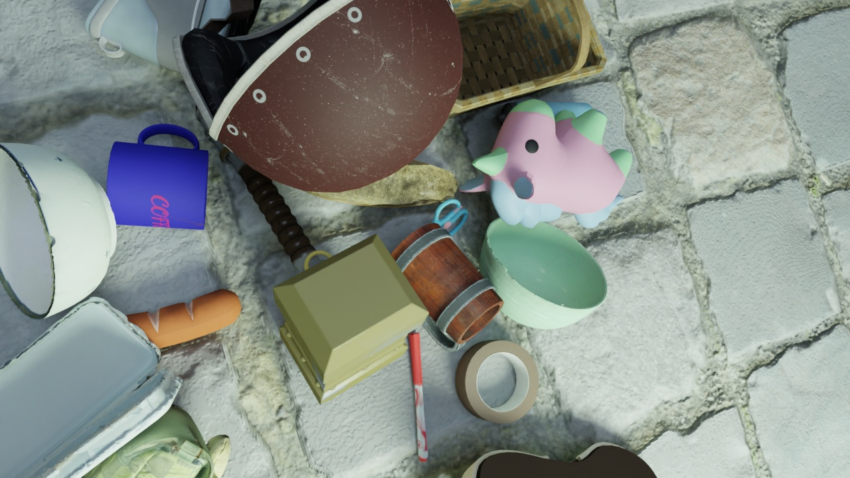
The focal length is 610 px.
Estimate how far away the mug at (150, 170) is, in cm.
60.1
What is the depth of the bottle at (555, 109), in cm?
77.3
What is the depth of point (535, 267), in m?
0.660
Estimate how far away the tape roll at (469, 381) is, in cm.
70.7
